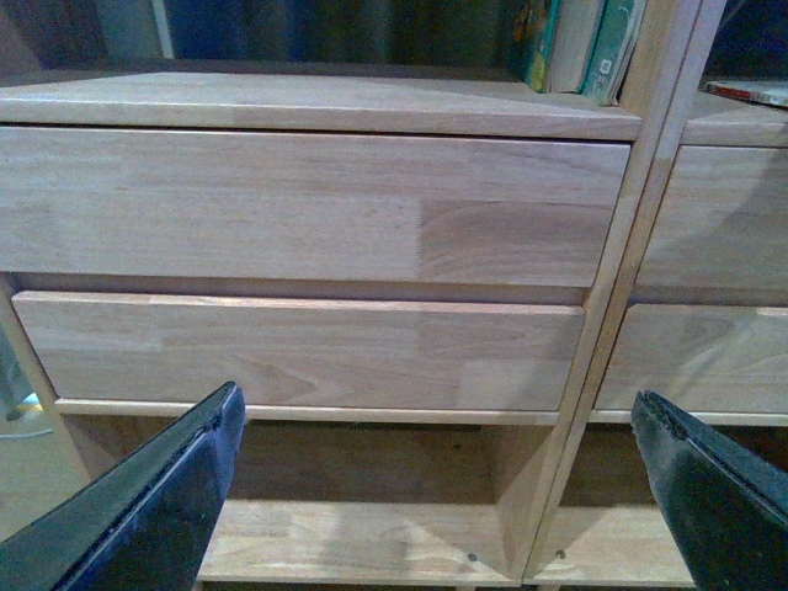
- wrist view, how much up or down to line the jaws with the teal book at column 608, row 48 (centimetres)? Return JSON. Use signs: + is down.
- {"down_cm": -5.0}
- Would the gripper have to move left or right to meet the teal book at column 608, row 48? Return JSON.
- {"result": "right"}
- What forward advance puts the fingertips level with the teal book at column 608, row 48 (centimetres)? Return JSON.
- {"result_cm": 38.1}
